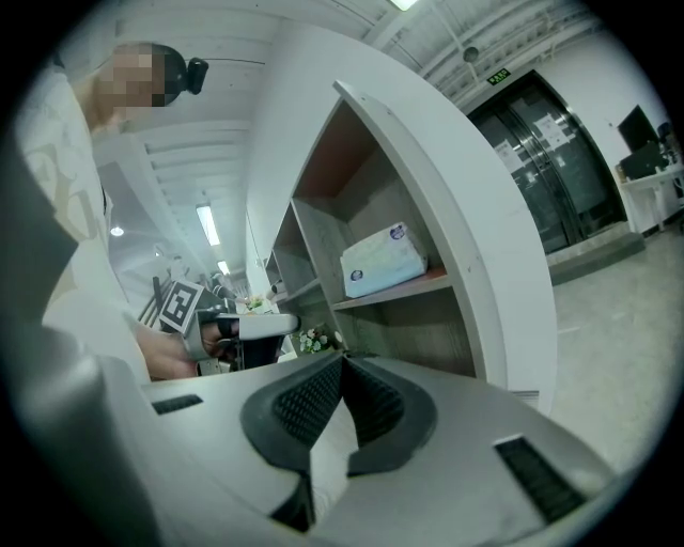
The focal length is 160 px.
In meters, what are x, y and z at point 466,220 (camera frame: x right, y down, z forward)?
(0.199, -0.077, 0.213)

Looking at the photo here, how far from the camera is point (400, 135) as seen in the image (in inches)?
7.17

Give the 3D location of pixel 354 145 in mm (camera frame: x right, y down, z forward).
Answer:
(25, -242, 270)

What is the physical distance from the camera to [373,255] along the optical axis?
0.872ft

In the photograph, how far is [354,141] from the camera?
25.9cm

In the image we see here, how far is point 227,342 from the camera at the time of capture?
0.168 m

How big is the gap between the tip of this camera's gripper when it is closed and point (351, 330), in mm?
253

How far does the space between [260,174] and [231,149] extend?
82.8cm

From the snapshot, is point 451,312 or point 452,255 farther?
point 451,312

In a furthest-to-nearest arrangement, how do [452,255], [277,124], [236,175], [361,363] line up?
[236,175], [277,124], [452,255], [361,363]

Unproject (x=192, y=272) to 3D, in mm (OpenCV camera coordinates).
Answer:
(-3103, 79, 2669)

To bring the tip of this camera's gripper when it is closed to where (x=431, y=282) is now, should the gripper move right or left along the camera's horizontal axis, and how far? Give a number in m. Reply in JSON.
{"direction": "right", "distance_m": 0.099}

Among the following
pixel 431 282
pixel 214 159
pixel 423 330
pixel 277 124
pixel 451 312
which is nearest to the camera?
pixel 431 282

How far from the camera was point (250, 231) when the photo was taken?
1.934 metres

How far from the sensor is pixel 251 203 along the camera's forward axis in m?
1.536

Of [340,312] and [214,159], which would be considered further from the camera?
[214,159]

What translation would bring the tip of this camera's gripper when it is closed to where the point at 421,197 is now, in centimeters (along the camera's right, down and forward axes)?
(8.3, -12.2, 3.0)

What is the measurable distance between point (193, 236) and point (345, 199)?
3.217 metres

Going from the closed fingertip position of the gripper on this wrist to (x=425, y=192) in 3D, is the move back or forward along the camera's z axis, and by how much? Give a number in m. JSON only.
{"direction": "forward", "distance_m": 0.030}

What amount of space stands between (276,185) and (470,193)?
948 mm

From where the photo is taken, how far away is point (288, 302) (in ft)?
2.922

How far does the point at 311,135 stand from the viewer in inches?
18.43

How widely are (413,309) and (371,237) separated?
0.612ft

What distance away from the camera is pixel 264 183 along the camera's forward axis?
1.022m

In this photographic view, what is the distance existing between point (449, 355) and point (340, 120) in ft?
1.585

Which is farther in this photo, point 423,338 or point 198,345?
point 423,338

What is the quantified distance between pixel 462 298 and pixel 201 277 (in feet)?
13.702
